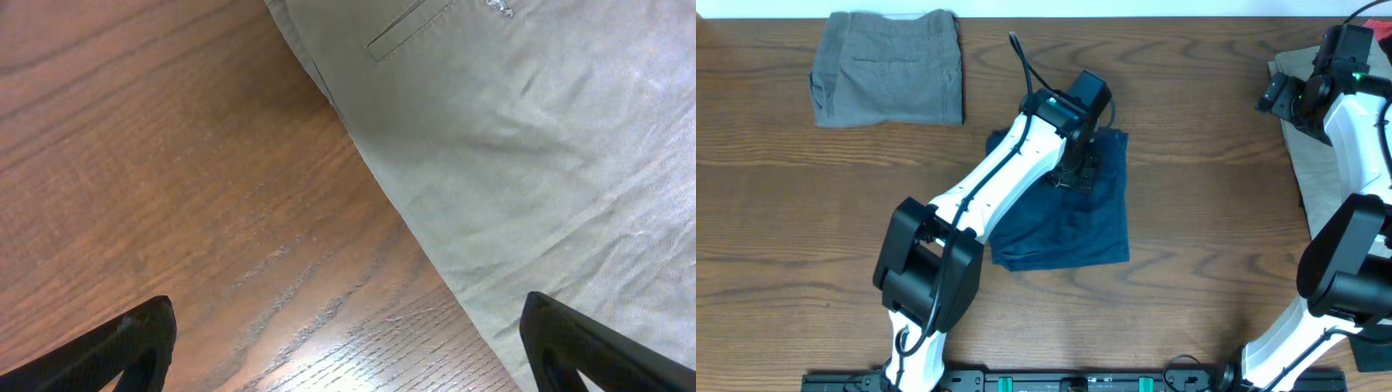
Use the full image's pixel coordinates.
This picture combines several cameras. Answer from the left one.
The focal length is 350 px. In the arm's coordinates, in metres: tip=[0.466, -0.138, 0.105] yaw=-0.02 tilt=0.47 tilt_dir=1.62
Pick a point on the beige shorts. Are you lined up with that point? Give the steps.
Beige shorts: pixel (544, 141)
Going straight down, the gripper lands at: (352, 262)
Gap right in the picture ≈ 0.102 m
Gap up in the picture ≈ 0.067 m
Picture right, in the arm's axes = (cos(yaw), sin(yaw)) = (cos(-0.02), sin(-0.02)) = (1.000, -0.020)
Picture up, in the arm's axes = (-sin(yaw), cos(yaw)) = (0.020, 1.000)
Move = gap right × picture right + gap up × picture up = 0.102 × (1.000, -0.020) + 0.067 × (0.020, 1.000) = (0.103, 0.065) m
Goal = tip + move = (0.466, -0.138) + (0.103, 0.065) = (0.569, -0.073) m
Length of the move = √(0.103² + 0.065²) = 0.122 m
Lined up (within 0.02 m)? 0.122 ≥ 0.02, so no
